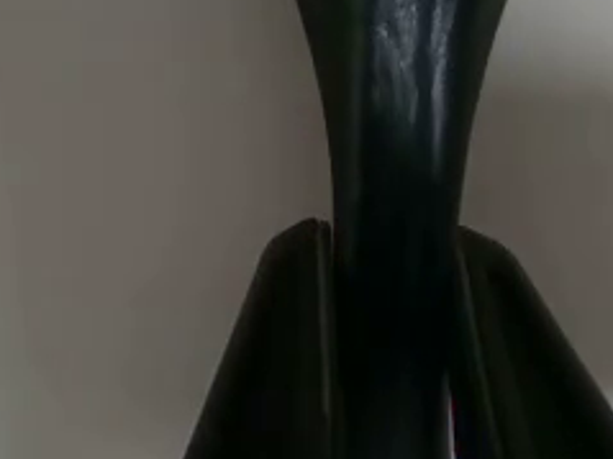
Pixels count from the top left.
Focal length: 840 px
For this image, determine the depth of the spot at [609, 57]. In cm, please.
Answer: 14.0
How long would a straight line from the spot at [160, 211] to the spot at [37, 214] be? In cm, please.
Answer: 2.3
Say whether the spot at [214, 275] is located less than 7.5 centimeters from the camera that shot this.
Answer: nope
30 centimeters — is the spot at [50, 114] closer than that to the camera?
Answer: yep
Tell me the distance from the viewpoint to the spot at [160, 211]. In cm, please.
Answer: 15.8
